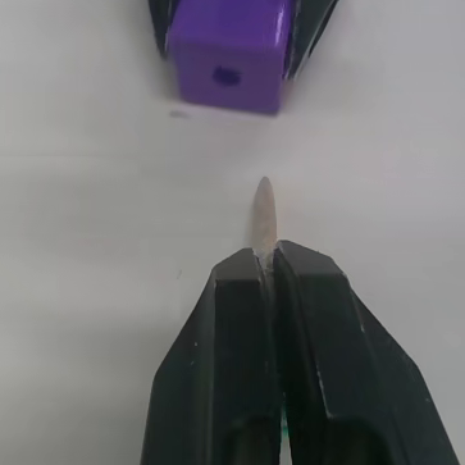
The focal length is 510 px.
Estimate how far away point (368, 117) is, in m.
0.14
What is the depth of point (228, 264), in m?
0.09
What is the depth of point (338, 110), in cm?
14.4
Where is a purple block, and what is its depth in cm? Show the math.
Position in the image: (228, 35)
Edges: (173, 21), (287, 37)
Size in pixels = √((287 − 173)² + (37 − 21)²) = 115 px
True size ≈ 2.8 cm
Distance = focal length × true size ÷ size in pixels = 510 × 2.8 ÷ 115 = 12.4 cm
